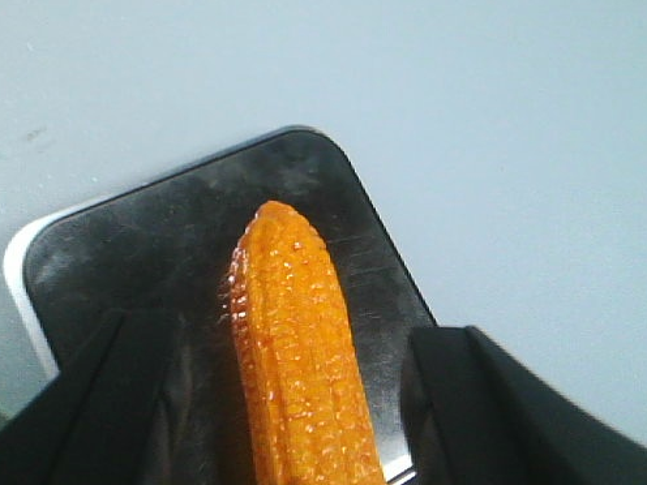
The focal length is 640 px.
Determine the distance from the point at (84,372) to the point at (450,293).
(A) 0.376 metres (B) 0.229 metres
=> B
Depth check: is the point at (80,421) in front of the point at (450,293) from the camera's point of view?
(A) No (B) Yes
=> B
Please determine whether the point at (55,63) is closer to the camera than the point at (84,372).
(A) No (B) Yes
=> A
The point at (133,286) — depth?
(A) 0.229 metres (B) 0.134 metres (C) 0.046 metres (D) 0.078 metres
=> A
Report the depth value at the point at (435,89).
(A) 0.190 metres (B) 0.578 metres (C) 0.331 metres
=> C
Estimate how far from the lens the point at (279,404) is.
(A) 0.376 metres (B) 0.196 metres
=> B
